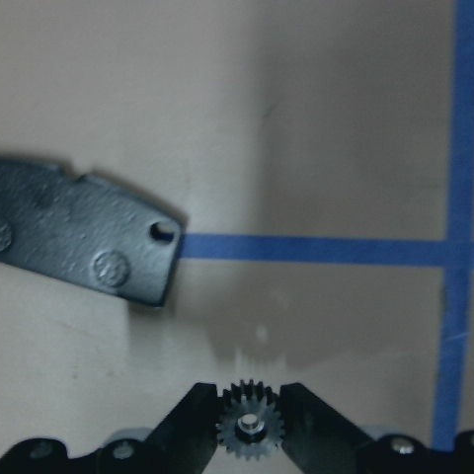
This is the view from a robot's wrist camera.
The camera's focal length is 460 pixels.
### How far is the flat black plate at pixel (61, 232) laterally from where the fingertips are?
left by 2.6 in

### After a 1 in push forward along its pointing axis, is the end effector still shy of the flat black plate at pixel (61, 232)? (yes/no)
no

### Identify whether the end effector should move up or down in the wrist image to point at the flat black plate at pixel (61, 232).
up

